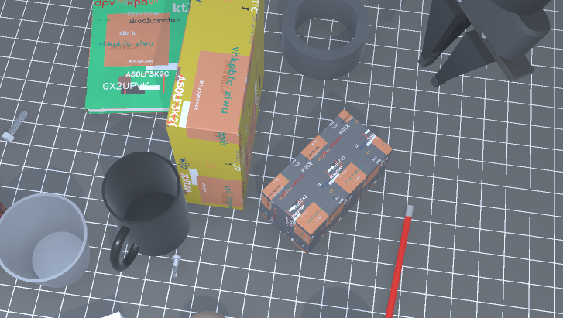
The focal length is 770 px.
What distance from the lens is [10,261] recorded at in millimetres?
769

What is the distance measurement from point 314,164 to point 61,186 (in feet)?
0.947

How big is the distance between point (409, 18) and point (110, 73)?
0.371 metres

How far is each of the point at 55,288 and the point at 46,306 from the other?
20 millimetres

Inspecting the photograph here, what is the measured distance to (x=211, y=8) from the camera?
71.8cm

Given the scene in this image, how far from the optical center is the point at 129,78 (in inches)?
35.54

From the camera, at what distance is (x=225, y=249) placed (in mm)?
838

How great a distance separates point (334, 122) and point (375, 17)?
20.4 centimetres

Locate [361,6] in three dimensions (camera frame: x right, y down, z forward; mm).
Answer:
(94, -179, 907)

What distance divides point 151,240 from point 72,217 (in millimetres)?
90

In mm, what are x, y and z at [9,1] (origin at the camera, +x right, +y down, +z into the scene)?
(-339, -196, 956)

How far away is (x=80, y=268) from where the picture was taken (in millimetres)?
784

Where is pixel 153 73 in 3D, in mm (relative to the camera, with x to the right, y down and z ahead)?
(-151, -100, 906)

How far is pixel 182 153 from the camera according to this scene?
0.727 m

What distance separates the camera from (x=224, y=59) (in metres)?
0.698

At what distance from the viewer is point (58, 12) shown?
95.1 cm

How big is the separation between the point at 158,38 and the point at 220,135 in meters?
0.292

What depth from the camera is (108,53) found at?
0.916 m
